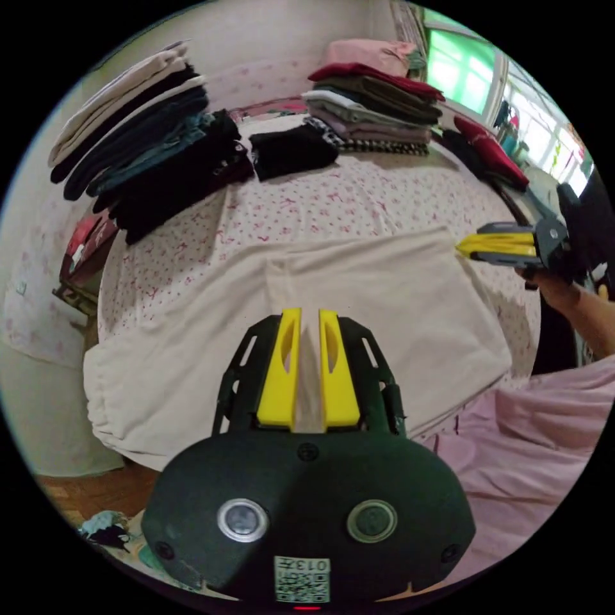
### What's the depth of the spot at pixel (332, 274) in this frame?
The distance from the camera to the spot at pixel (332, 274) is 27.0 centimetres.

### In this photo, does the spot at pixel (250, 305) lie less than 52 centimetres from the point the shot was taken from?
yes

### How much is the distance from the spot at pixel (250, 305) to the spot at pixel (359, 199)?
The vector from the spot at pixel (250, 305) to the spot at pixel (359, 199) has a length of 30.8 centimetres.

